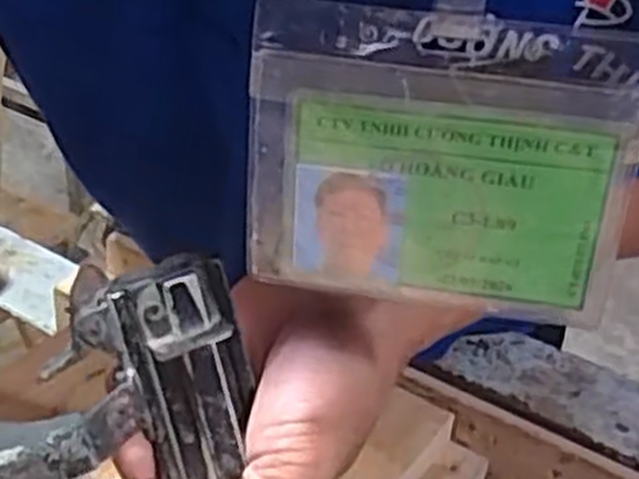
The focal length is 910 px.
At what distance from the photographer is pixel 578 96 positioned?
22.7 centimetres

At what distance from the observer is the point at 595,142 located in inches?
9.13

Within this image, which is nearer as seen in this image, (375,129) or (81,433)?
(375,129)

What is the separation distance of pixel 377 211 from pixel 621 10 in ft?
0.266

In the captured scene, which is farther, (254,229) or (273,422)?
(273,422)

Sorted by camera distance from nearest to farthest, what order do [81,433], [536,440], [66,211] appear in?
[81,433], [536,440], [66,211]

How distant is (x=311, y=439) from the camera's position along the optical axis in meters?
0.313

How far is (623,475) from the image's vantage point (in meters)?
0.455

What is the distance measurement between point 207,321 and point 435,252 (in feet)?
0.317

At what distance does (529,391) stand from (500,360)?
0.084 feet

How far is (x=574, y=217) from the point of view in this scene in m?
0.243

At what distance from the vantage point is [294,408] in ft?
1.042

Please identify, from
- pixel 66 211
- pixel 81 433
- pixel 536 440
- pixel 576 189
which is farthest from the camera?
pixel 66 211

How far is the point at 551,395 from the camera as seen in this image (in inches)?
19.35

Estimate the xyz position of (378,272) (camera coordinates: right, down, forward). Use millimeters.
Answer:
(17, 9, 260)

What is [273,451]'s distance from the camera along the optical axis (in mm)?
316

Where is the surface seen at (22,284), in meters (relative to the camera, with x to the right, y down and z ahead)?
(-0.241, 0.036, 0.731)

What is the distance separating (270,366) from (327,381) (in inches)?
0.95

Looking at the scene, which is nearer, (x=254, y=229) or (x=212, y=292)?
(x=254, y=229)

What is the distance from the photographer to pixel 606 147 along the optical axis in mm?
232

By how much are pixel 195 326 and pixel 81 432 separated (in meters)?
0.052

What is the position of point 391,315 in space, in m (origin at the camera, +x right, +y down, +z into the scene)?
(0.027, 0.028, 0.340)

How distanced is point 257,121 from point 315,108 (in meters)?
0.017
